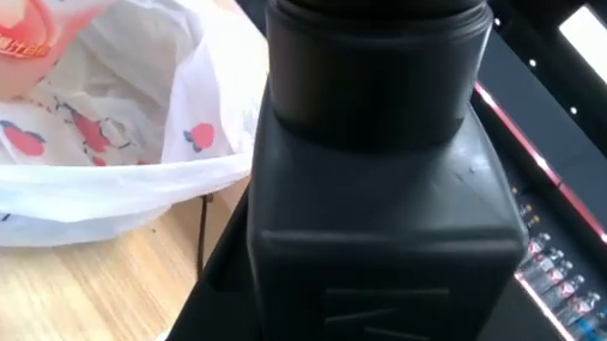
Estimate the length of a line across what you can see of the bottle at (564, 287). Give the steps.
Real size: about 20.0 cm
Edge pixels: (546, 302), (580, 276)
Size in the image = sqrt((580 - 546)^2 + (302 - 276)^2) = 43 px
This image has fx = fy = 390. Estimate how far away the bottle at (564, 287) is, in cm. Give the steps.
Depth = focal length * real size / size in the image = 390 * 20.0 / 43 = 181.4 cm
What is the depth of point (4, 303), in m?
0.198
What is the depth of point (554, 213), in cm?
182.6
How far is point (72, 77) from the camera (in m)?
0.391
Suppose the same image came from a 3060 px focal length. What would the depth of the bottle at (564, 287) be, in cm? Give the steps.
Depth = focal length * real size / size in the image = 3060 * 20.0 / 43 = 1423.3 cm
